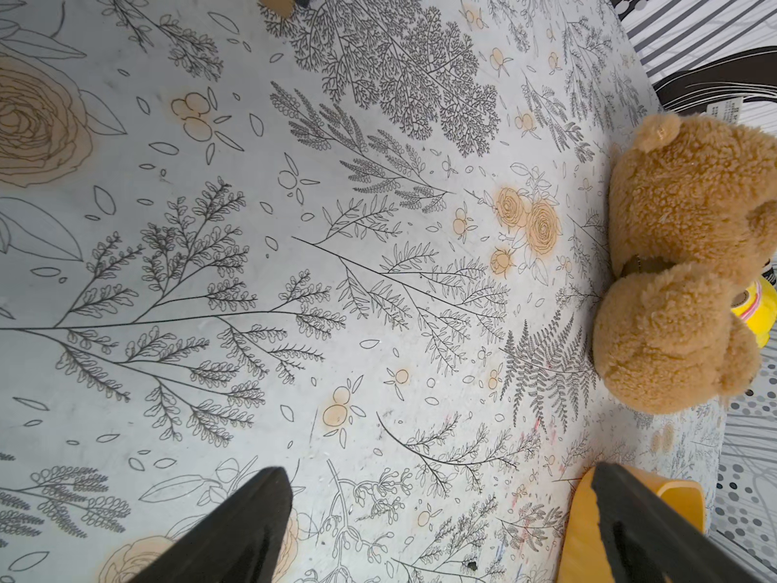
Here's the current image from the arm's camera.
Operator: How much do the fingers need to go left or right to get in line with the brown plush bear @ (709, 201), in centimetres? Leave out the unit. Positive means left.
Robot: -21.2
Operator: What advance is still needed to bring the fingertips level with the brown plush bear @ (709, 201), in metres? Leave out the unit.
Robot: 0.195
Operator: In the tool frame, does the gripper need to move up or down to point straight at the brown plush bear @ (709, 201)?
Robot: up
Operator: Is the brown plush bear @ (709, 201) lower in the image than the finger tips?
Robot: no
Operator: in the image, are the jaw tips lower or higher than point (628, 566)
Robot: higher
